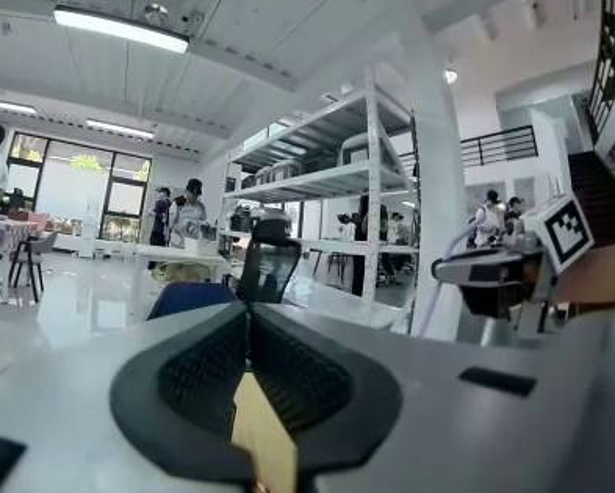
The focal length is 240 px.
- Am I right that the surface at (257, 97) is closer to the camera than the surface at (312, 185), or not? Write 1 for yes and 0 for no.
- 0
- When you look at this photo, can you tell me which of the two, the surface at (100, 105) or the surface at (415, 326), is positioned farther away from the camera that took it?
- The surface at (100, 105).
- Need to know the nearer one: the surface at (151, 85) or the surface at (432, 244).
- The surface at (432, 244).
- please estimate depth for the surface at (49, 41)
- ~0.95 meters.
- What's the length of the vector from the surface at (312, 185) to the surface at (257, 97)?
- ~2.14 meters.
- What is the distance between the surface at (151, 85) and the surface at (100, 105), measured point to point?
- ~1.06 meters.
